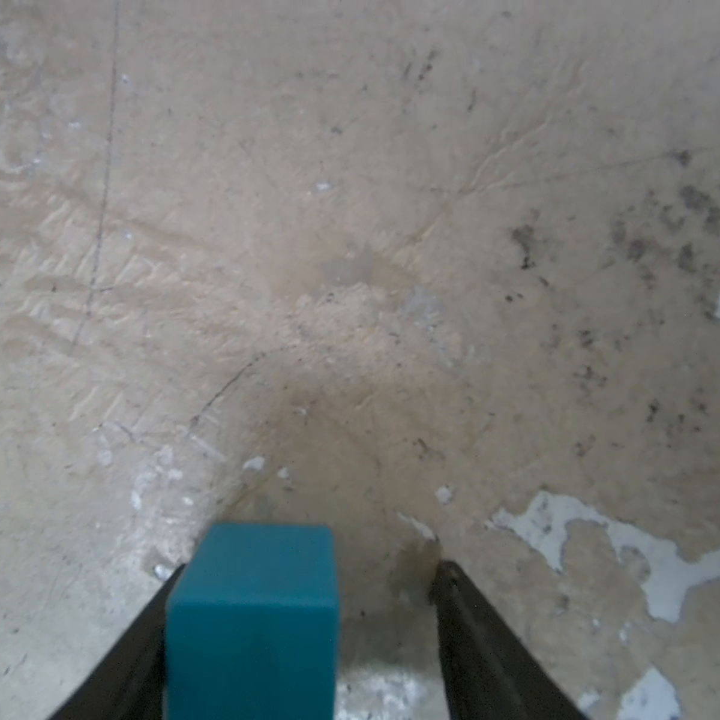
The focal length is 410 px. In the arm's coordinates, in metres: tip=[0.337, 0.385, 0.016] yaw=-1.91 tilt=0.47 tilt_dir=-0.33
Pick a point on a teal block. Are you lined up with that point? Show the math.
Teal block: at (252, 617)
Spot straight below the gripper: (312, 589)
Gap right in the image ≈ -0.010 m
Gap up in the image ≈ 0.008 m (as if seen from straight overhead; perspective puts the point's pixel below the landing spot)
Image right, in the arm's axes = (cos(yaw), sin(yaw)) = (cos(-1.91), sin(-1.91)) = (-0.333, -0.943)
Image up, in the arm's axes = (-sin(yaw), cos(yaw)) = (0.943, -0.333)
Move = gap right × image right + gap up × image up = -0.010 × (-0.333, -0.943) + 0.008 × (0.943, -0.333) = (0.011, 0.007) m
Target = tip + move = (0.337, 0.385) + (0.011, 0.007) = (0.348, 0.392) m
Distance to move = √(0.011² + 0.007²) = 0.013 m
Lined up (within 0.02 m)? 0.013 < 0.02, so yes
